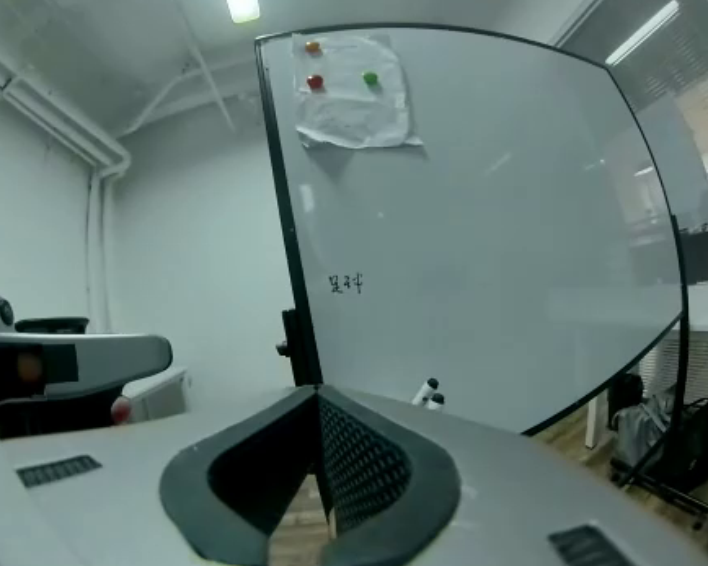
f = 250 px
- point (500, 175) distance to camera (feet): 1.3
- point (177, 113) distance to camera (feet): 6.5
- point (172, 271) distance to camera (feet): 6.2
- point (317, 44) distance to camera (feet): 1.2
